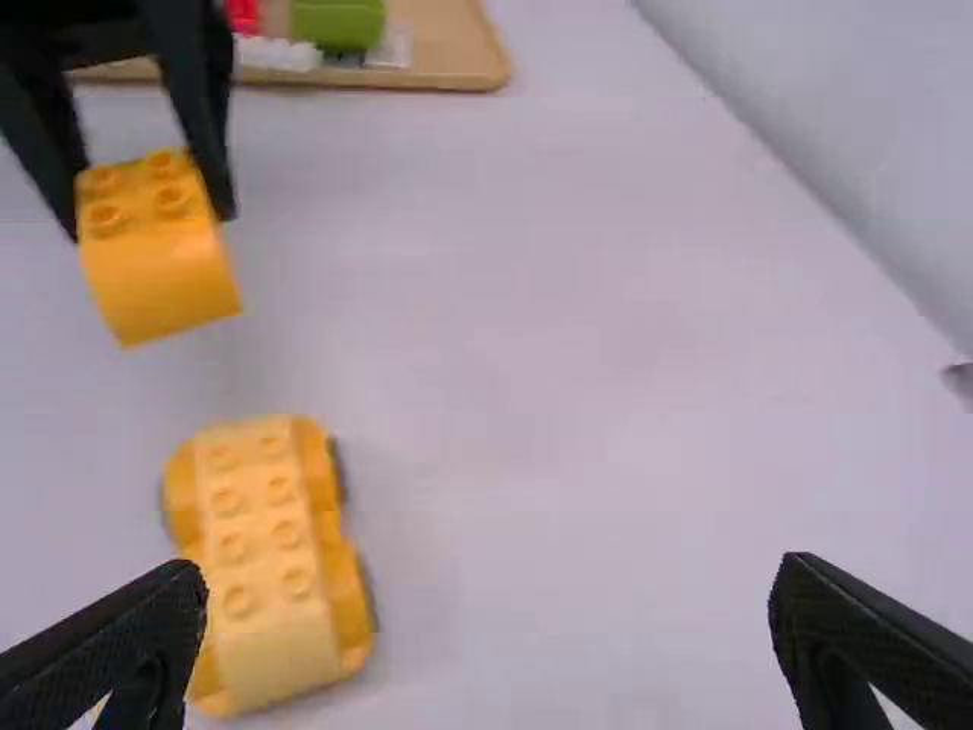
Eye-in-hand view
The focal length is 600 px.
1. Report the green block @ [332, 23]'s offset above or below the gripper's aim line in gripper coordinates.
The up/down move of the end effector in its own frame that lines it up with the green block @ [332, 23] is 11.0 cm up.
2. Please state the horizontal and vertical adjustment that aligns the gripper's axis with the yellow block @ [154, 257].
It's 8.4 cm left and 3.4 cm up in the gripper's frame.
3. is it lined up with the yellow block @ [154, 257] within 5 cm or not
Nope
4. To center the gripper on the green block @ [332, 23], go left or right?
Left, no doubt.
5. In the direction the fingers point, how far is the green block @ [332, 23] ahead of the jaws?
Roughly 38.8 cm ahead of the tips.
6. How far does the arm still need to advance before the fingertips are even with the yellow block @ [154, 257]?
Close to 7.4 cm.
